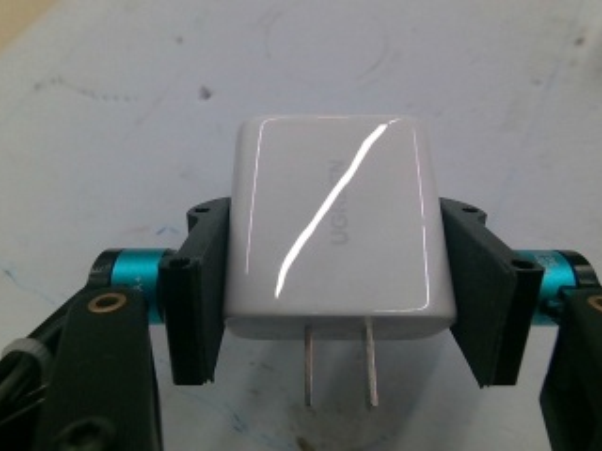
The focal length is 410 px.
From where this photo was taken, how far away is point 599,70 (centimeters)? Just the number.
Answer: 15.7
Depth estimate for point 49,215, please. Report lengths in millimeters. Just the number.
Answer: 138
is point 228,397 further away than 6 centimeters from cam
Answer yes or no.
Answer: yes
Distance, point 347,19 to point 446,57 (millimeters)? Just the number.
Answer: 45
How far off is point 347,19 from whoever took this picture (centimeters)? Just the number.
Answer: 17.2
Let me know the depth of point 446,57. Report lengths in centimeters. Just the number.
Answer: 16.2
